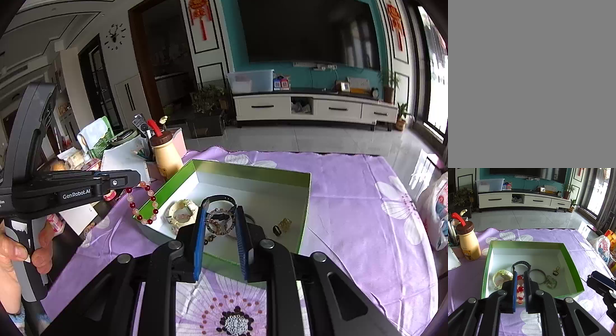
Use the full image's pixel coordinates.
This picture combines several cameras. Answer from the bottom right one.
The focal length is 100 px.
Question: Distance from camera: which is greater, the point at column 516, row 329 or the point at column 592, row 195?
Options: the point at column 592, row 195 | the point at column 516, row 329
Answer: the point at column 592, row 195

Question: Tell me the distance from the viewpoint to the point at column 493, row 194.
Options: 133.8 cm | 61.9 cm
Answer: 133.8 cm

Question: So how far away from us is the point at column 495, row 233 in this picture?
Options: 206.1 cm | 441.9 cm | 44.9 cm | 96.1 cm
Answer: 44.9 cm

Question: Which sits closer to the camera, the point at column 538, row 251 or the point at column 534, row 293, in this frame?
Options: the point at column 534, row 293 | the point at column 538, row 251
Answer: the point at column 534, row 293

Question: From the camera, how far is the point at column 592, row 213?
Options: 503.8 cm | 231.7 cm
Answer: 231.7 cm

Question: Distance, the point at column 592, row 213 to the point at column 495, row 233?
Options: 298.1 cm | 140.8 cm
Answer: 298.1 cm

